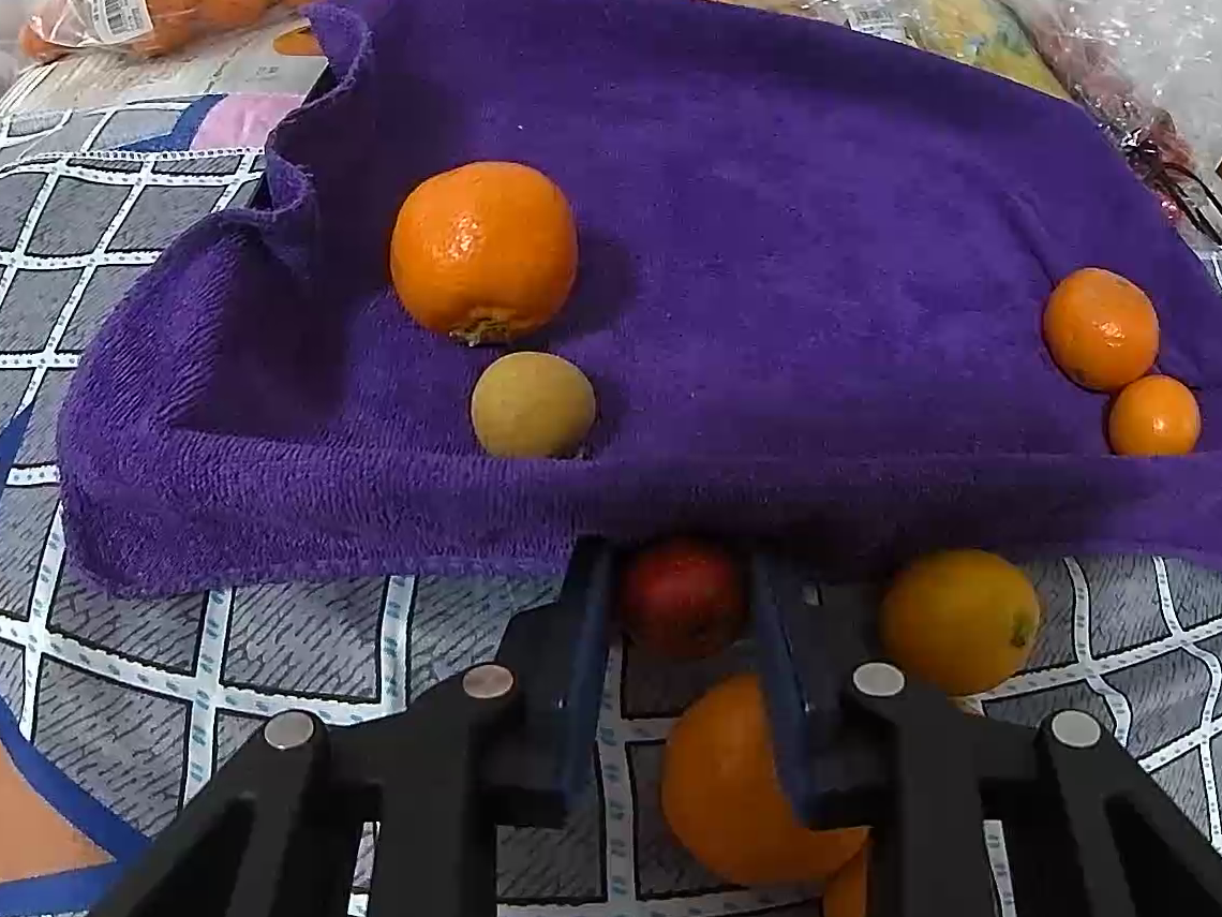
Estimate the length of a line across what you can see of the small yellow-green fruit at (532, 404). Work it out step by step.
Physical span ≈ 2.5 cm
Endpoints: (471, 404), (595, 404)
Apparent span = 595 − 471 = 124 px
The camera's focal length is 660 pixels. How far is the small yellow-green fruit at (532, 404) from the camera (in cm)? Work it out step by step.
Distance from the camera = focal length × physical span ÷ apparent span = 660 × 2.5 ÷ 124 = 13.3 cm
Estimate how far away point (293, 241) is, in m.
0.12
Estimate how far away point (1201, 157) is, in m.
0.31
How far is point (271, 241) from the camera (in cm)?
12.2
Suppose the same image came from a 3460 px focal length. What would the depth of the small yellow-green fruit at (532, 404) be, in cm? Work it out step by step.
Distance from the camera = focal length × physical span ÷ apparent span = 3460 × 2.5 ÷ 124 = 69.8 cm
